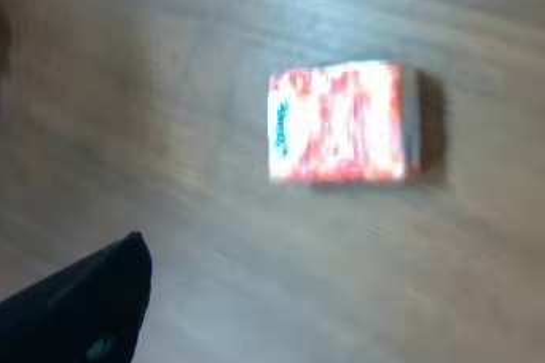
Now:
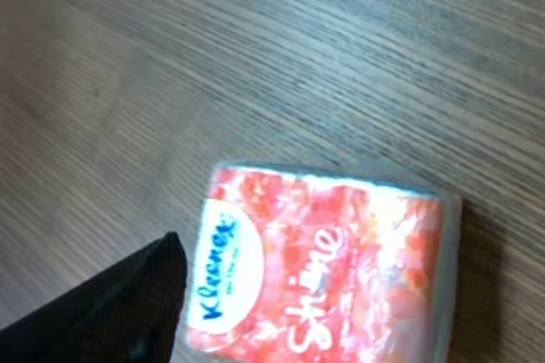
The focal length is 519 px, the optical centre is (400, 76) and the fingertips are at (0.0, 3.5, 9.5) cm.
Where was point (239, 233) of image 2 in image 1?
[291, 108]
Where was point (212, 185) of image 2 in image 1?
[270, 84]
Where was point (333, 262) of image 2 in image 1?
[347, 110]
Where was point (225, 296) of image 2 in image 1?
[289, 143]
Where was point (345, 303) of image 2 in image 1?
[357, 130]
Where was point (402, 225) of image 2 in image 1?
[382, 81]
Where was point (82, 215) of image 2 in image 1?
[182, 138]
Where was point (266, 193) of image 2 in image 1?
[304, 81]
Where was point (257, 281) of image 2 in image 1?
[306, 130]
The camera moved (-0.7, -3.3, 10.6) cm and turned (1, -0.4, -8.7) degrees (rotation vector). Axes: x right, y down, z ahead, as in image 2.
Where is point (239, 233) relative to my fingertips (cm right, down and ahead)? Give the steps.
Match in image 1: (291, 108)
Lens distortion: small
Corrected for the turn = (291, 108) rotated by (-1, 0.4, 8.7) degrees = (290, 100)
Parallax in y = 100 − 233 = -133 px
Pixels from centre = 100 − 76 = 24 px
Depth = (focal length × move down − pixels from centre × move ahead) ÷ parallax = (519 × (-3.3) − 24 × 10.6) ÷ (-133) = (-1712.7 − 254.4) ÷ (-133) = -1967.1 ÷ (-133) = 14.8 cm
Right of the camera = (x − centre x) × depth ÷ focal length = (239 − 400) × 14.8 ÷ 519 = -4.6 cm
Down from the camera = (y − centre y) × depth ÷ focal length = (233 − 76) × 14.8 ÷ 519 = 4.5 cm
Offset = (right, down, depth) − fingertips = (-4.6, 4.5, 14.8) − (0.0, 3.5, 9.5) = (-4.6, 1.0, 5.3) cm
Is that point where the fingertips would close? no
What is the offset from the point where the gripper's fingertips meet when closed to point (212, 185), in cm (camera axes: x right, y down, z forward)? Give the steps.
Match in image 1: (270, 84)
Lens distortion: small
Corrected for the turn = (270, 84) rotated by (-1, 0.4, 8.7) degrees = (273, 74)
Parallax in y = 74 − 185 = -111 px
Pixels from centre = 74 − 76 = -2 px
Depth = (focal length × move down − pixels from centre × move ahead) ÷ parallax = (519 × (-3.3) − (-2) × 10.6) ÷ (-111) = (-1712.7 − (-21.2)) ÷ (-111) = -1691.5 ÷ (-111) = 15.2 cm
Right of the camera = (x − centre x) × depth ÷ focal length = (212 − 400) × 15.2 ÷ 519 = -5.5 cm
Down from the camera = (y − centre y) × depth ÷ focal length = (185 − 76) × 15.2 ÷ 519 = 3.2 cm
Offset = (right, down, depth) − fingertips = (-5.5, 3.2, 15.2) − (0.0, 3.5, 9.5) = (-5.5, -0.3, 5.7) cm
Is that point where the fingertips would close? no
